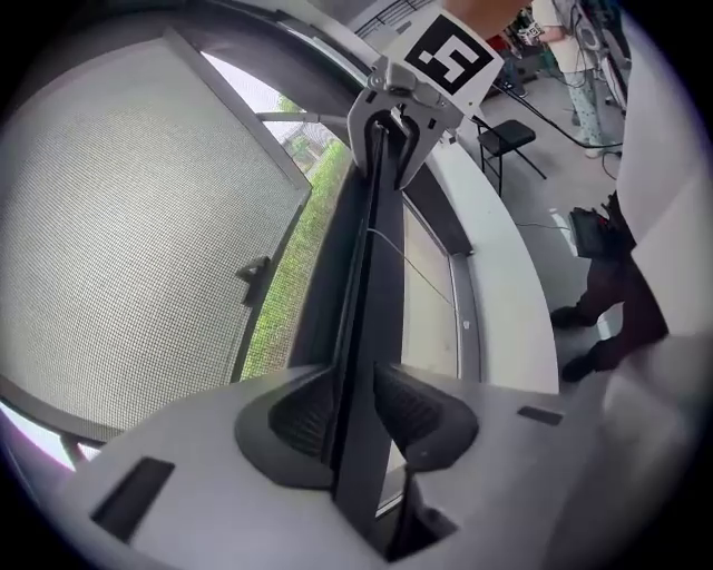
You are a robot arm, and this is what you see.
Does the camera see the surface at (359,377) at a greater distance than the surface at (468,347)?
No.
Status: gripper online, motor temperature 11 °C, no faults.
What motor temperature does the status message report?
The reported motor temperature is 11 °C.
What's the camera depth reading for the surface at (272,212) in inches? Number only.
17.6
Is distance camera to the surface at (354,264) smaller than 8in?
Yes.
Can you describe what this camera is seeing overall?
A fisheye view looks past a pale gripper with dark, textured fingers toward a window with a mesh screen and greenery outside. A black-and-white square marker is near the top, and the room on the right has a black folding chair and people standing on a grey floor.
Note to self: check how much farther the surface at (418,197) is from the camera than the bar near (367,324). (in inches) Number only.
17.4
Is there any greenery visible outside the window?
Yes, there is.
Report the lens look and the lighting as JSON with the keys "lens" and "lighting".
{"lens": "fisheye, with dark rounded corners", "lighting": "bright, with daylight at the window"}
